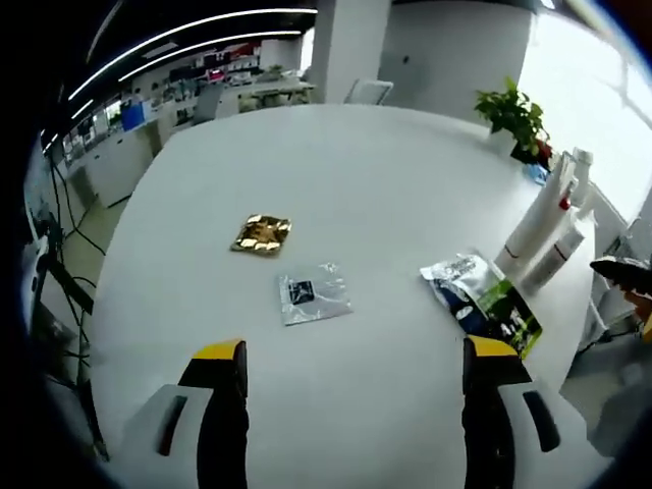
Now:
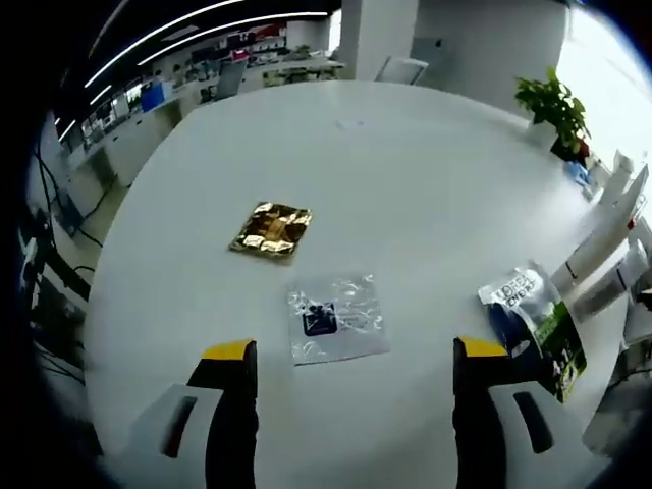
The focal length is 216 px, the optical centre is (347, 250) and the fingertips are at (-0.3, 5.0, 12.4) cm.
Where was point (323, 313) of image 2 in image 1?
[304, 288]
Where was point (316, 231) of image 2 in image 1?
[296, 234]
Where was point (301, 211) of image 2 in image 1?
[283, 220]
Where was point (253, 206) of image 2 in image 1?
[245, 218]
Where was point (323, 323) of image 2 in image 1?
[304, 295]
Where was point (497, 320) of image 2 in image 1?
[440, 292]
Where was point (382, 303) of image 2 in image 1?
[347, 282]
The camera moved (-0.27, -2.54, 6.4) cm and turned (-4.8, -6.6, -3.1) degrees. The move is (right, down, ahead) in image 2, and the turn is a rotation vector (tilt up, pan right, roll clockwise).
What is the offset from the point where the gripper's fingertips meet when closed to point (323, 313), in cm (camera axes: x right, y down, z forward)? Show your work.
Match in image 1: (304, 288)
Lens distortion: small
Without the rotation = (304, 288) rotated by (4.8, 6.6, 3.1) degrees = (328, 267)
Shift in y = 267 - 313 = -46 px
Pixels from centre = 267 - 250 = 17 px
Depth = (focal length * move down - pixels from centre * move ahead) / shift = (216 * (-2.54) - 17 * 6.4) / (-46) = (-548.64 - 108.8) / (-46) = -657.44 / (-46) = 14.3 cm
Right of the camera: about -1.7 cm
Down from the camera: about 4.3 cm
Offset = (right, down, depth) - fingertips = (-1.7, 4.3, 14.3) - (-0.3, 5.0, 12.4) = (-1.4, -0.7, 1.9) cm
Between the fingers? no
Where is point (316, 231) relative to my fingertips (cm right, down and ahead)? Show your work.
Match in image 1: (296, 234)
Lens distortion: small
Without the rotation = (296, 234) rotated by (4.8, 6.6, 3.1) degrees = (323, 214)
Shift in y = 214 - 231 = -17 px
Pixels from centre = 214 - 250 = -36 px
Depth = (focal length * move down - pixels from centre * move ahead) / shift = (216 * (-2.54) - (-36) * 6.4) / (-17) = (-548.64 - (-230.4)) / (-17) = -318.24 / (-17) = 18.7 cm
Right of the camera = (x - centre x) * depth / focal length = (316 - 347) * 18.7 / 216 = -2.7 cm
Down from the camera = (y - centre y) * depth / focal length = (231 - 250) * 18.7 / 216 = -1.6 cm
Offset = (right, down, depth) - fingertips = (-2.7, -1.6, 18.7) - (-0.3, 5.0, 12.4) = (-2.4, -6.6, 6.3) cm
Between the fingers? no
